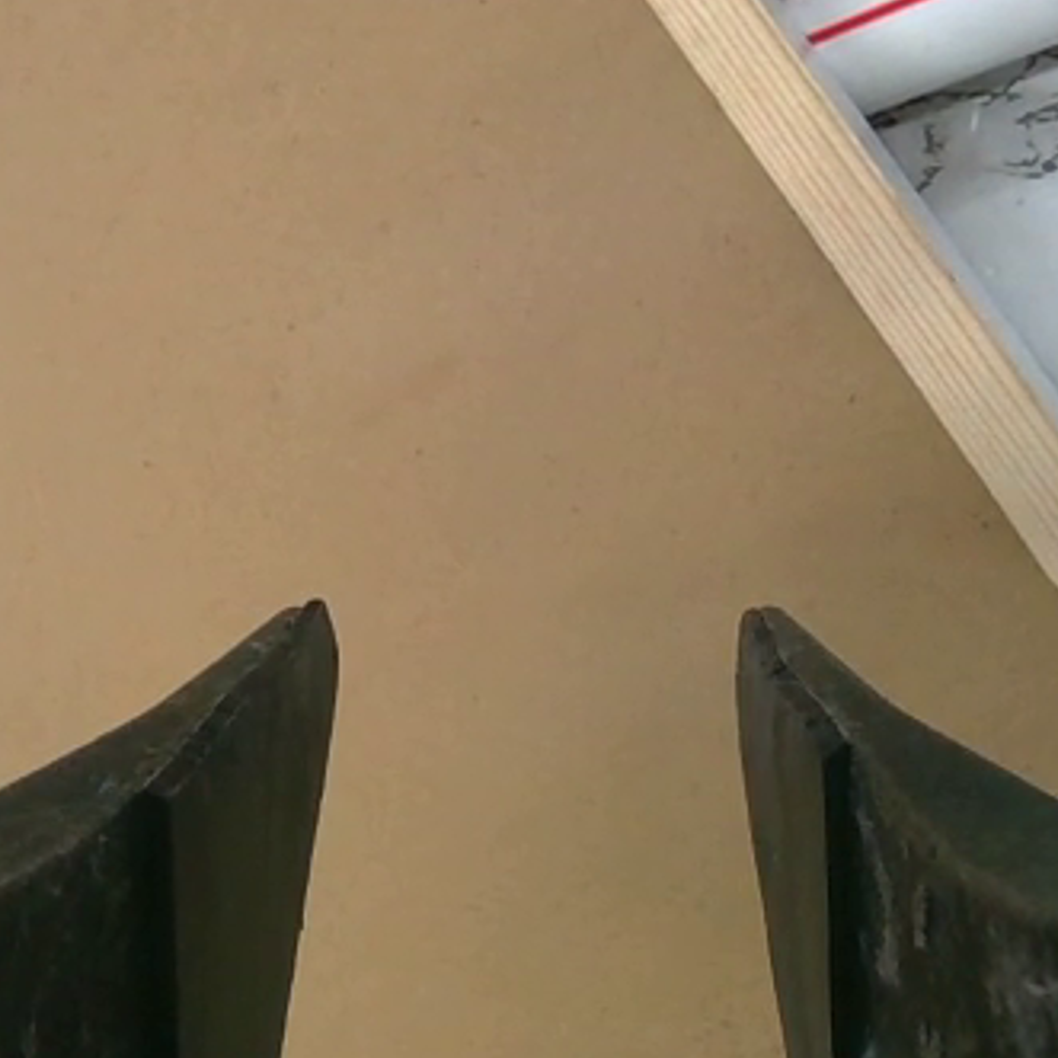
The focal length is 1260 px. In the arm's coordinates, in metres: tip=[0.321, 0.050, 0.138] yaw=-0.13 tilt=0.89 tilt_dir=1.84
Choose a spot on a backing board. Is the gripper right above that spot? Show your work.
Backing board: at (350, 273)
Spot straight below the gripper: (771, 541)
Error right in the image ≈ -0.086 m
Error up in the image ≈ 0.053 m
Image right, in the arm's axes = (cos(yaw), sin(yaw)) = (cos(-0.13), sin(-0.13)) = (0.992, -0.130)
Image up, in the arm's axes = (-sin(yaw), cos(yaw)) = (0.130, 0.992)
Move = error right * image right + error up * image up = -0.086 * (0.992, -0.130) + 0.053 * (0.130, 0.992) = (-0.078, 0.064) m
Target = tip + move = (0.321, 0.050) + (-0.078, 0.064) = (0.243, 0.114) m
Distance to move = sqrt((-0.078)^2 + 0.064^2) = 0.101 m
Lined up (within 0.02 m)? 0.101 >= 0.02, so no
